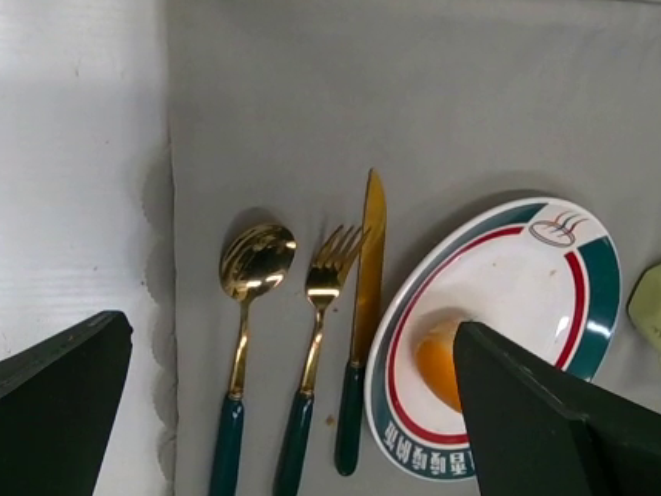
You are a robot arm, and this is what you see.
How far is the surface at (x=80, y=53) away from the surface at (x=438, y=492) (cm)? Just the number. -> 36.4
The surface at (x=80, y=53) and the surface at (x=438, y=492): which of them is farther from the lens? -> surface at (x=438, y=492)
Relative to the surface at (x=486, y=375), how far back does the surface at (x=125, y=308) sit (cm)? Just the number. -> 16.5
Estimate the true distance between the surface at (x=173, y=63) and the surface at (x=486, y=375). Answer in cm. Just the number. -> 19.0
